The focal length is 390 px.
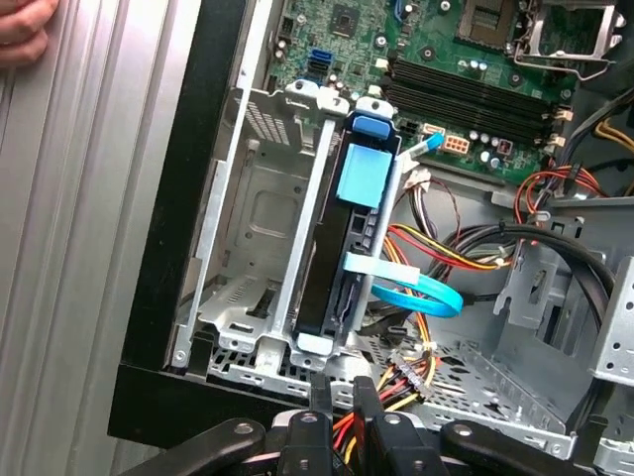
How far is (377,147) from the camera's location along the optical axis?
0.186 metres

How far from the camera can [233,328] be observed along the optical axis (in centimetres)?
20.3

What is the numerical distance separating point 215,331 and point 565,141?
1.051 ft

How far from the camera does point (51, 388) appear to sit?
1.164 ft

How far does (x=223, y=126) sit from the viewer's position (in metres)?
0.167

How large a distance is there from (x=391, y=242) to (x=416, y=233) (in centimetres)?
1.9

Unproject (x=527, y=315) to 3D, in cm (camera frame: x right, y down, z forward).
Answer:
(15.7, 5.4, 29.1)

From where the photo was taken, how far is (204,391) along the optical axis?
0.173m

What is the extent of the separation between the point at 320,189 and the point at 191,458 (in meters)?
0.129

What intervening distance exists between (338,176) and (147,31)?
25.7 cm

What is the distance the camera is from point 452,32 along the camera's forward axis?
1.036 ft

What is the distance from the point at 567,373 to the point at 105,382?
1.224 ft

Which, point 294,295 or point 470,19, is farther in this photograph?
point 470,19

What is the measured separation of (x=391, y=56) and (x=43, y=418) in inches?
17.25

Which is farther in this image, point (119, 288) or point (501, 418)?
point (119, 288)

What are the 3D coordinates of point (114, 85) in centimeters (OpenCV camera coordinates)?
(-17.4, -13.5, 33.3)

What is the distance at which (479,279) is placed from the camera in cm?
34.5

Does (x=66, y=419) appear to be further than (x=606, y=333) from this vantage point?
Yes

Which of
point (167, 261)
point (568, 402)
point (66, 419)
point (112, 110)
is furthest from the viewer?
point (66, 419)

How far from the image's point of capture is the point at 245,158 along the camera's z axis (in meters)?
0.331

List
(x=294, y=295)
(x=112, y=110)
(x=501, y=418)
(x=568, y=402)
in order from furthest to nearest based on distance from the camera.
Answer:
1. (x=112, y=110)
2. (x=568, y=402)
3. (x=501, y=418)
4. (x=294, y=295)

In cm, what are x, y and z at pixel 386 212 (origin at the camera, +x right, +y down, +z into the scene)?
(3.5, -1.5, 19.5)

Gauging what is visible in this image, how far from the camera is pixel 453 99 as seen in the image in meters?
0.317
